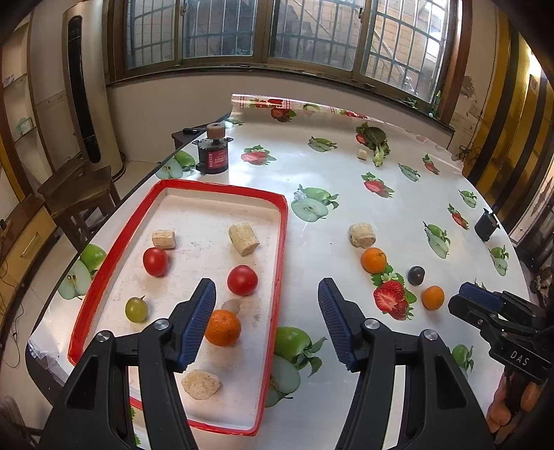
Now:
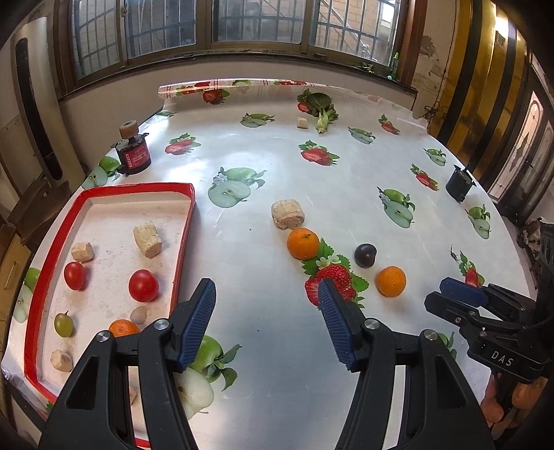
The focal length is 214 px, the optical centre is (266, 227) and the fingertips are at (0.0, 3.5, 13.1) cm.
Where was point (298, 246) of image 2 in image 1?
[372, 261]
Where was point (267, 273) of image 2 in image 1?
[345, 281]
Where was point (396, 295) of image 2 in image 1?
[436, 309]
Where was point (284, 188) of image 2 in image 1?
[355, 212]
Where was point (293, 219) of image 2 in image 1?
[368, 239]
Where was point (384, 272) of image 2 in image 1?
[429, 289]
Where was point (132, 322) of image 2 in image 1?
[231, 312]
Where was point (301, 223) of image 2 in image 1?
[371, 243]
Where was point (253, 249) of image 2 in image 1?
[334, 260]
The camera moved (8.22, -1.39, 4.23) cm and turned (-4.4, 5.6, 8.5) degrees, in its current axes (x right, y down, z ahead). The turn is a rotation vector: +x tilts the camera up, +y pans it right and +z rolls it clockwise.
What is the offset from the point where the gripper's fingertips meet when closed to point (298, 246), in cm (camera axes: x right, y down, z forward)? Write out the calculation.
In image 1: (372, 261)
Lens distortion: too large to triangulate
Depth ≈ 21.8 cm
Right of the camera ≈ 3.4 cm
Down from the camera ≈ 2.0 cm
From the fingertips = (right, down, depth) - fingertips = (3.4, 2.0, 21.8) - (0.0, 3.5, 13.1) = (3.4, -1.5, 8.7) cm
Is that point where the fingertips would close? no
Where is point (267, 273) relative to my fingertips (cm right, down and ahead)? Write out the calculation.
In image 1: (345, 281)
Lens distortion: too large to triangulate
Depth ≈ 22.1 cm
Right of the camera = (x - centre x) · depth / focal length = (267 - 266) · 22.1 / 214 = 0.1 cm
Down from the camera = (y - centre y) · depth / focal length = (273 - 227) · 22.1 / 214 = 4.8 cm
From the fingertips = (right, down, depth) - fingertips = (0.1, 4.8, 22.1) - (0.0, 3.5, 13.1) = (0.1, 1.3, 9.0) cm
Is that point where the fingertips would close? no
